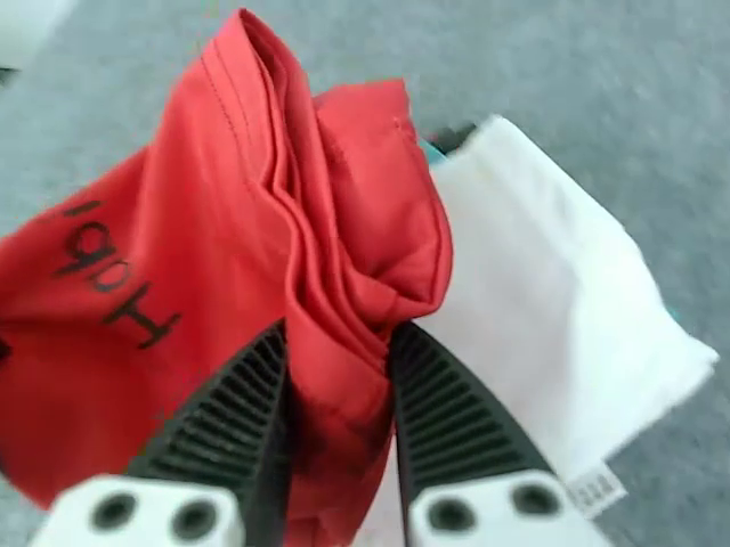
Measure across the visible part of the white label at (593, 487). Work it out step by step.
Real size: about 1.5 cm
Endpoints: (585, 474), (607, 507)
Apparent size = sqrt((607 - 585)^2 + (507 - 474)^2) = 40 px
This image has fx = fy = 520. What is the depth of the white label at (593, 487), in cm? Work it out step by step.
Distance from the camera = focal length * real size / apparent size = 520 * 1.5 / 40 = 19.5 cm
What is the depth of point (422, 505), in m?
0.075
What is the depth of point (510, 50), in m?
0.314
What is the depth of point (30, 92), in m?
0.468
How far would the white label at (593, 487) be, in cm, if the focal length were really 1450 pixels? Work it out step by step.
Distance from the camera = focal length * real size / apparent size = 1450 * 1.5 / 40 = 54.4 cm
